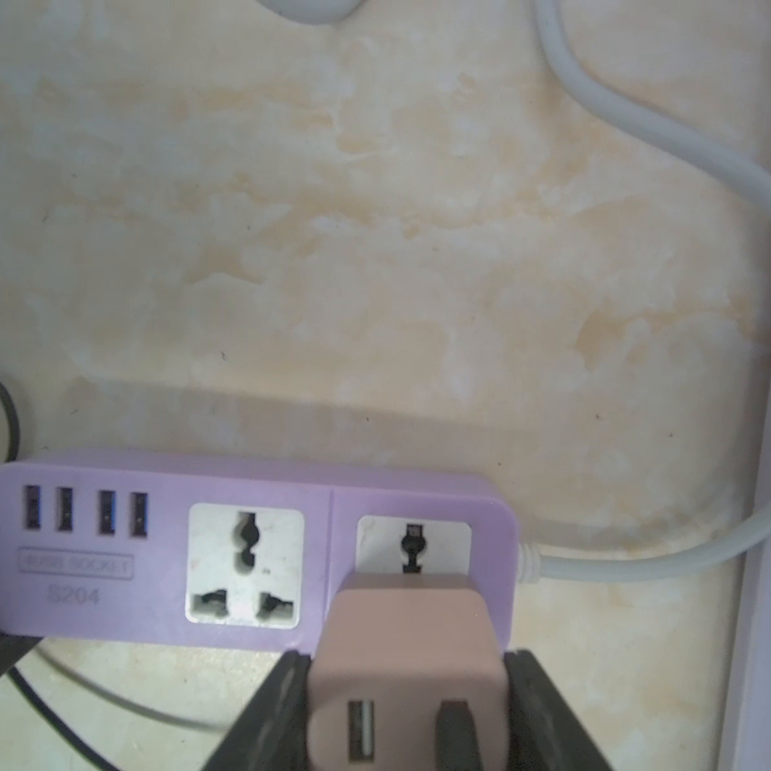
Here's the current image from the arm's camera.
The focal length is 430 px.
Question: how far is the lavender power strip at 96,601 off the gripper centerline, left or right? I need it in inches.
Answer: Left: 3.6 inches.

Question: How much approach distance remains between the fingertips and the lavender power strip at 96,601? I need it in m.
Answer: 0.024 meters.

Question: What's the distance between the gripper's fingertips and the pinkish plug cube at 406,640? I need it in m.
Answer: 0.006 meters.

